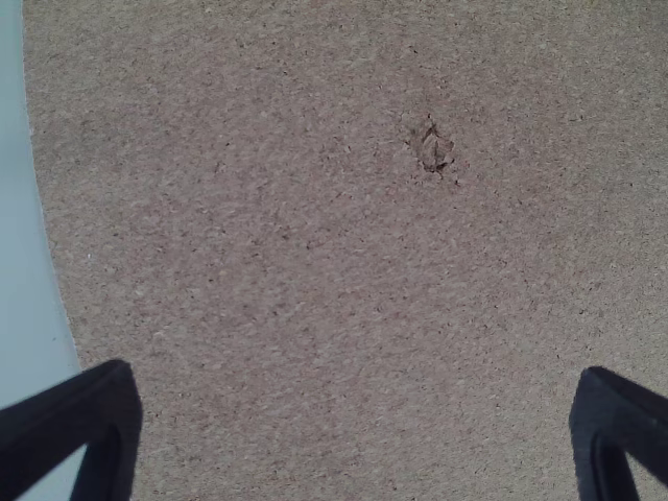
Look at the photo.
What depth does the camera see the surface at (x=611, y=189) at? Measure in mm.
176

Who's closer to the camera, the surface at (x=229, y=386) or the surface at (x=615, y=407)?
surface at (x=615, y=407)

dist the surface at (x=471, y=58) to the surface at (x=454, y=263)? Measure in mm.
64

Estimate how far the surface at (x=200, y=225) lies from the surface at (x=119, y=41) in the physical scene. Measure in mm.
66

Quick one: depth of the surface at (x=200, y=225)? Measure in mm.
159

How far is the surface at (x=615, y=407) located from the surface at (x=611, y=189)? Measure in mm.
118

From where this photo was taken, how far away is the surface at (x=471, y=58)? Measure in mm.
167

Estimate the distance from the camera to the surface at (x=119, y=41). Measure in mm.
152

